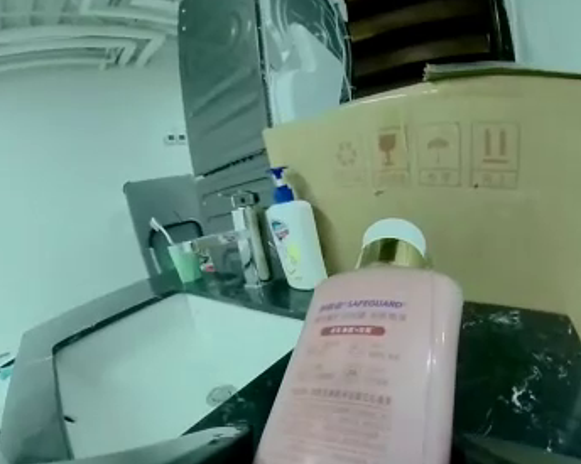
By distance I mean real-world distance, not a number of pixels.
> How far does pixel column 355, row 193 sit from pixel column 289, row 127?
about 15.4 cm
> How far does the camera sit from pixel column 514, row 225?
about 22.3 cm
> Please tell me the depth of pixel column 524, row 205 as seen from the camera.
about 21.2 cm
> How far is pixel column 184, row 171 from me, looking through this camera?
about 267.0 cm
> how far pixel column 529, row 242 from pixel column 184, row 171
about 286.4 cm
